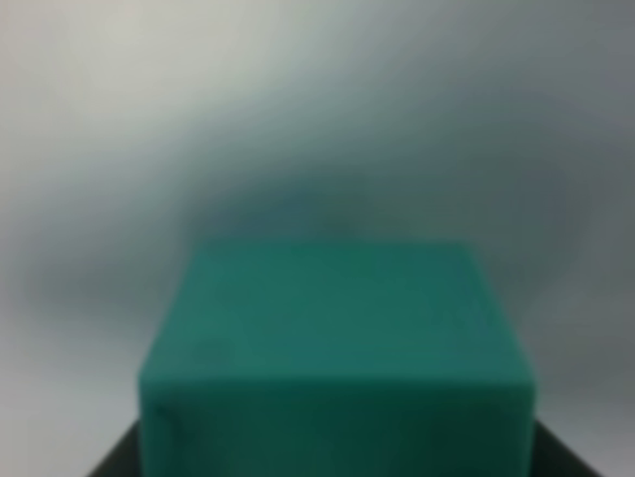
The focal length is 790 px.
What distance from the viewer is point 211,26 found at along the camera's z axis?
0.367ft

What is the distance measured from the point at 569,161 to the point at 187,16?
6.0cm

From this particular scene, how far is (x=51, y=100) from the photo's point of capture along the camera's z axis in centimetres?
11.6

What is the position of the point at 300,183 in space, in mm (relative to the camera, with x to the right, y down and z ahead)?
(-3, -8, 123)

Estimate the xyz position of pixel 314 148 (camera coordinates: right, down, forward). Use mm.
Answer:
(0, -14, 120)

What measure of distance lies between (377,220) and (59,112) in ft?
0.17

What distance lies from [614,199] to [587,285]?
0.049 ft

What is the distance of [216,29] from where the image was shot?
11.2cm

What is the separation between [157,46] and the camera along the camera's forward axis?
113mm

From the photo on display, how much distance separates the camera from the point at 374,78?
0.12 meters

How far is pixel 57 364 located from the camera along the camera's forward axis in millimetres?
134

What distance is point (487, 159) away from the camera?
0.12 metres

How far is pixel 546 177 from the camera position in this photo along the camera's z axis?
0.12 m

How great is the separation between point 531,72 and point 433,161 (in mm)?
19

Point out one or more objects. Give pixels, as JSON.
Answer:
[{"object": "loose teal-green cube", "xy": [336, 364]}]
